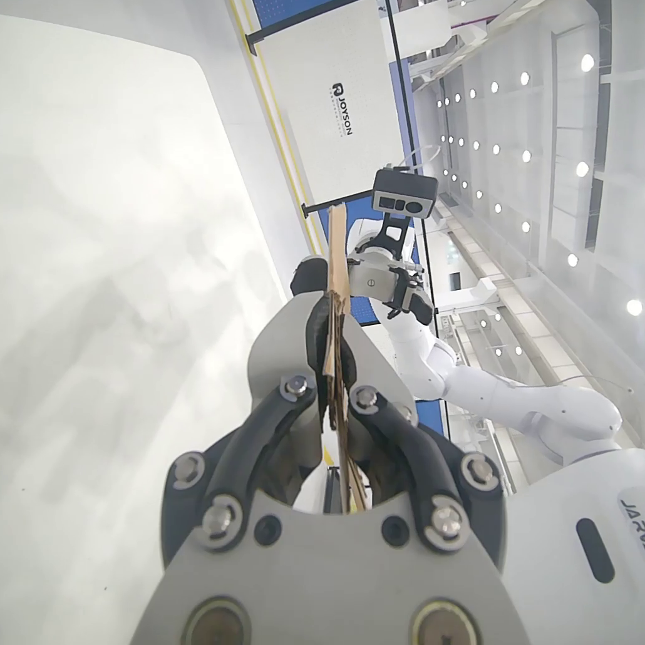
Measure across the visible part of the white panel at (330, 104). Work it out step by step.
Real size ~ 95.5 cm
Endpoints: (286, 119), (391, 84)
Size in the image = sqrt((391 - 286)**2 + (119 - 84)**2) = 111 px
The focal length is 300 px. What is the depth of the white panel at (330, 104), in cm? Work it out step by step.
Depth = focal length * real size / size in the image = 300 * 95.5 / 111 = 258.1 cm
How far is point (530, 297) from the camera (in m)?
5.714
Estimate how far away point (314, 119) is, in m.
2.640
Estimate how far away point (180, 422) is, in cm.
34.1
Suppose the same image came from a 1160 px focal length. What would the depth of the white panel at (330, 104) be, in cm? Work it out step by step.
Depth = focal length * real size / size in the image = 1160 * 95.5 / 111 = 998.0 cm
